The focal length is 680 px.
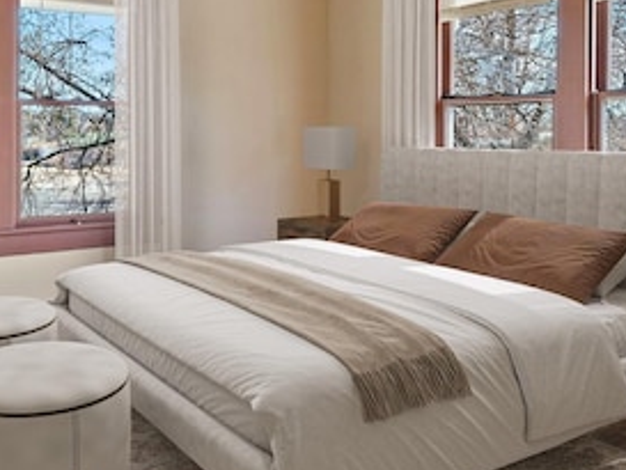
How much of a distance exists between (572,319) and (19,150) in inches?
134

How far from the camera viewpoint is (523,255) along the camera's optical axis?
11.2 ft

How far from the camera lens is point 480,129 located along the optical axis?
15.5ft

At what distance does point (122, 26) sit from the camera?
4.40 meters

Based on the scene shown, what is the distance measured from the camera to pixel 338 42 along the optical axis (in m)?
5.55

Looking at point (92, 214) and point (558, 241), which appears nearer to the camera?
point (558, 241)

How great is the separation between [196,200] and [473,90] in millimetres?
2132

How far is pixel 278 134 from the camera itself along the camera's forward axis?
216 inches

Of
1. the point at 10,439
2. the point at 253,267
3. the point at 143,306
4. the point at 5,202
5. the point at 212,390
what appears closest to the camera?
the point at 10,439

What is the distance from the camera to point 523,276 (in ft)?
10.9

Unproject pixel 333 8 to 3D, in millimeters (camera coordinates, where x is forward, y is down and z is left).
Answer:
(5563, -1903, -161)

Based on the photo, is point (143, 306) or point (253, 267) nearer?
point (143, 306)

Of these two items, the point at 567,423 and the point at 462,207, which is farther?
the point at 462,207

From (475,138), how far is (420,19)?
0.89m

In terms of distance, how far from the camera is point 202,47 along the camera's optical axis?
4.96m

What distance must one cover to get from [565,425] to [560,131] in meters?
2.07

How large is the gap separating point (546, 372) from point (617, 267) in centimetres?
105

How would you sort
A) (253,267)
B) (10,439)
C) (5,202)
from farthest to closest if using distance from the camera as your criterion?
(5,202) → (253,267) → (10,439)

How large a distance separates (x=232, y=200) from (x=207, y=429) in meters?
3.24

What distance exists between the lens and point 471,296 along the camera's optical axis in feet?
9.38

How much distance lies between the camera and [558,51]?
4.12 metres

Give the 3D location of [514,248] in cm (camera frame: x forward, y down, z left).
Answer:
(349, 4, -94)

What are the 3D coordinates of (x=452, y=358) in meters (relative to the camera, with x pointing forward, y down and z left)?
(2.33, 0.38, -0.43)
